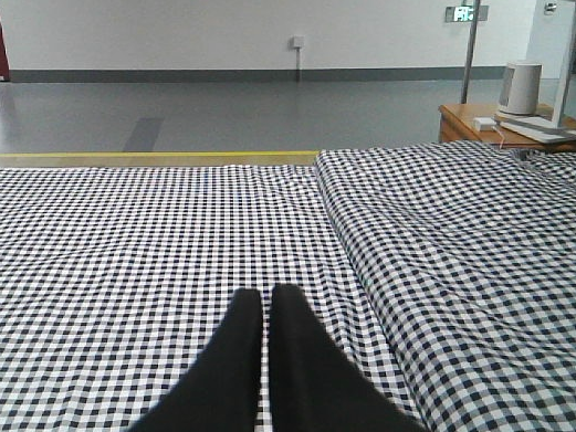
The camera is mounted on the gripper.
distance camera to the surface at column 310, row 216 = 1196 mm.
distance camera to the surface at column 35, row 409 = 680 mm.
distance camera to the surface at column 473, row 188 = 1150 mm.
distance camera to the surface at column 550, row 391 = 623 mm.
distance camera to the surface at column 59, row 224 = 1144 mm.
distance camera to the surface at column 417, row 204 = 1128 mm.
